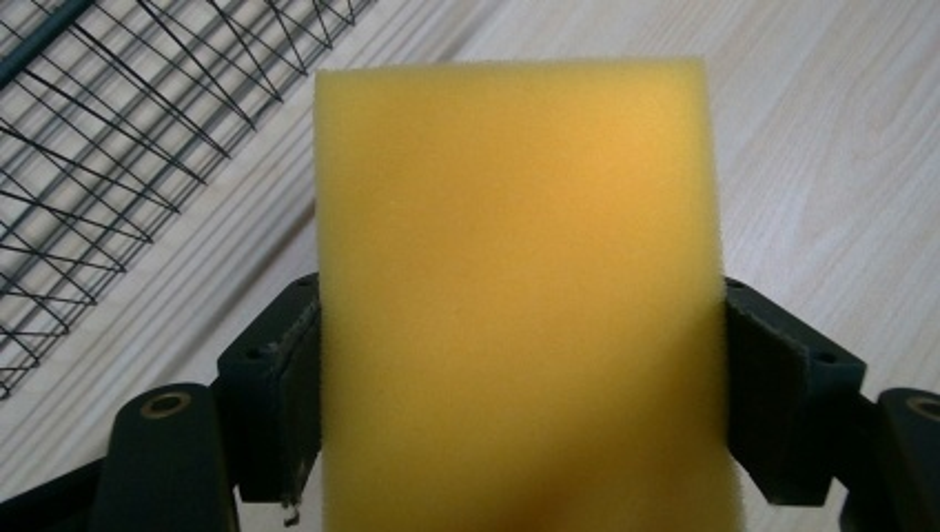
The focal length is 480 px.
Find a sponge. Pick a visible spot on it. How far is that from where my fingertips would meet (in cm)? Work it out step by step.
Where the fingertips would meet: pixel (511, 298), depth ≈ 11.4 cm
Sponge: pixel (515, 300), depth ≈ 7.1 cm
Ahead = object depth − fingertip depth = 7.1 − 11.4 = -4.3 cm
Right of the fingertips ≈ -0.3 cm
Down from the fingertips ≈ -0.2 cm
Distance = √(ahead² + right² + down²) = √((-4.3)² + (-0.3)² + (-0.2)²) = 4.3 cm
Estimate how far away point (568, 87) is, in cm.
7.2
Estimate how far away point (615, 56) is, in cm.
18.0
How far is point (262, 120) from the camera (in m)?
0.172
